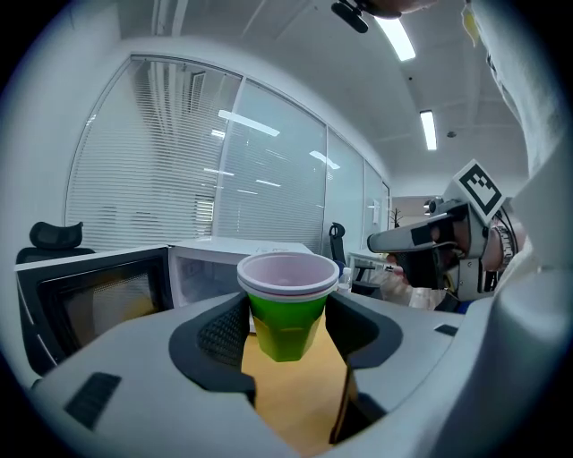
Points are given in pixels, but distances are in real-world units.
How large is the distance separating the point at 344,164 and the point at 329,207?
2.591 feet

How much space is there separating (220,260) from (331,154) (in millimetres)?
1848

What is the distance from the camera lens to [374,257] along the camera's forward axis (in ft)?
5.561

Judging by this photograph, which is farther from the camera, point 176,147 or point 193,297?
point 176,147

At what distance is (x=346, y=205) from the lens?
6.229 ft

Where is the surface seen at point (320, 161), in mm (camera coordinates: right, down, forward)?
(412, -793, 1494)

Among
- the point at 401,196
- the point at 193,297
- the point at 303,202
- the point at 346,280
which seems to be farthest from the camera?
the point at 401,196

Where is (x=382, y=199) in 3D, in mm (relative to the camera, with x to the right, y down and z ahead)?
(2520, -750, 3063)

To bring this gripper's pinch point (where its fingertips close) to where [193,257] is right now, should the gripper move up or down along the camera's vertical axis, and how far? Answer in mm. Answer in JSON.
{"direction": "down", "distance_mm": 30}

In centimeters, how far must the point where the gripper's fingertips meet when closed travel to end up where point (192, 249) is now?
34.6

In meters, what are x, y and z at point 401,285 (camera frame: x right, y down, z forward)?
(2.713, 1.378, 2.470)

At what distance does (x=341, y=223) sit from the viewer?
1.834m

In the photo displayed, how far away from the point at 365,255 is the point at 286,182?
157.8cm

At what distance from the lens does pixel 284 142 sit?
117.1cm

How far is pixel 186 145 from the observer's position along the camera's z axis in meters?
0.710

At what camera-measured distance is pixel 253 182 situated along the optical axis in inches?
40.47

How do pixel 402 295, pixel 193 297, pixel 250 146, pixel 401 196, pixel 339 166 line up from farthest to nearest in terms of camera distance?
pixel 401 196
pixel 402 295
pixel 339 166
pixel 250 146
pixel 193 297

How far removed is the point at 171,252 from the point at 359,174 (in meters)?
2.644

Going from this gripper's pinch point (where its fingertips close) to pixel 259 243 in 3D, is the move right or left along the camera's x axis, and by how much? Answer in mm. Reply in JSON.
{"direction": "left", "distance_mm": 115}

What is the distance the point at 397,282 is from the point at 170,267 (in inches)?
162.83

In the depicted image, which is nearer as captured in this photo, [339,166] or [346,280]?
[346,280]

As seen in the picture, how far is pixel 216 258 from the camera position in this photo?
0.333m

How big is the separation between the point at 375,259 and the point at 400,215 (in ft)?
12.191

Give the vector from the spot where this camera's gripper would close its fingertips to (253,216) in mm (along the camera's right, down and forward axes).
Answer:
(-267, -146, 942)

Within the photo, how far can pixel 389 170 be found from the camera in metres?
3.430

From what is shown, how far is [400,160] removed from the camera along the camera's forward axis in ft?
9.798

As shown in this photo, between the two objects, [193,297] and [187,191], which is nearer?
[193,297]
